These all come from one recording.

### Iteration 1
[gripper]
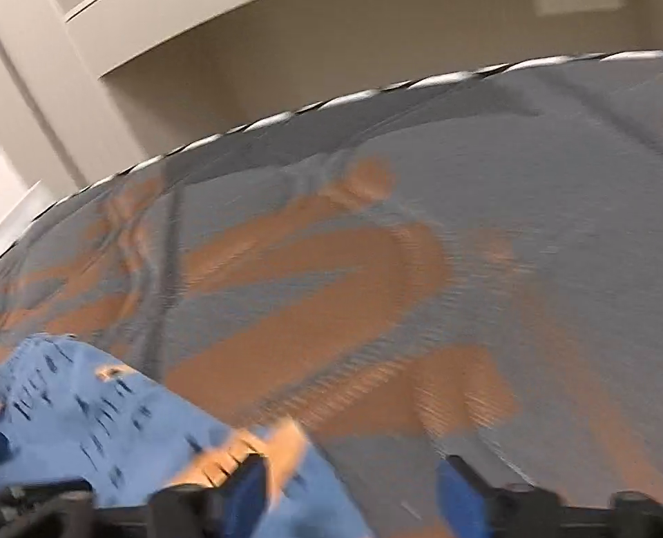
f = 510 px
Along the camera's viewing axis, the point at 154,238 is 0.496 metres out.
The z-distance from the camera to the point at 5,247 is 0.824 metres.
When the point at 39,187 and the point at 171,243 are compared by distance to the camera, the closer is the point at 171,243.
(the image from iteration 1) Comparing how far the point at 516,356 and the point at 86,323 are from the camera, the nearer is the point at 516,356.
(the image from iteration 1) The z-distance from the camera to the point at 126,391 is 0.265 metres.

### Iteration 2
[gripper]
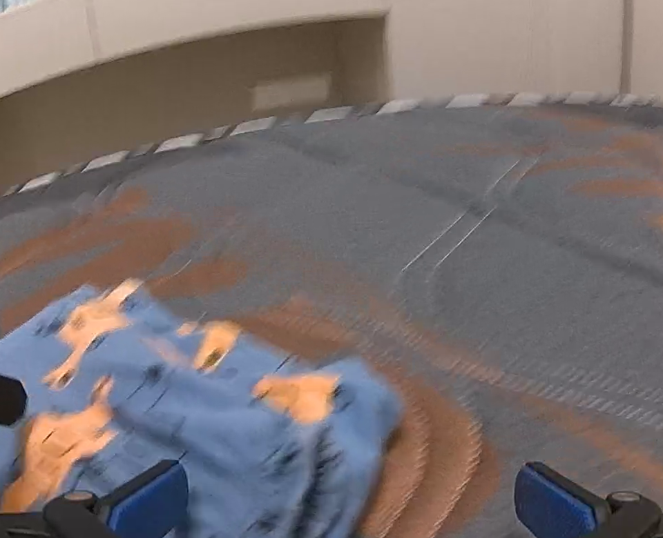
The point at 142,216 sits 0.496 metres from the camera.
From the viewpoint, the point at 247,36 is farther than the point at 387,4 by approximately 0.473 metres.
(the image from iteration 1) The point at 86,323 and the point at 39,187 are 0.646 metres apart.
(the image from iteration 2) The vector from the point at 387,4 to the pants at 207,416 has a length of 1.204 metres.
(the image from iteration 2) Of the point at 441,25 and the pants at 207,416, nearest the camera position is the pants at 207,416.
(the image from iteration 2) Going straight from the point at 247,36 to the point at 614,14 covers 1.172 metres.
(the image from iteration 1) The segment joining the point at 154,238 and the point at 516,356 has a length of 0.385 metres.
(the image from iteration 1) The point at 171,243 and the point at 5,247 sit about 0.584 metres from each other.
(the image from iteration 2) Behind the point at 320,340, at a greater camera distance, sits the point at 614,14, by 0.939 metres.
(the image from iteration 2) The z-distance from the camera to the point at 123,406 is 0.195 metres.
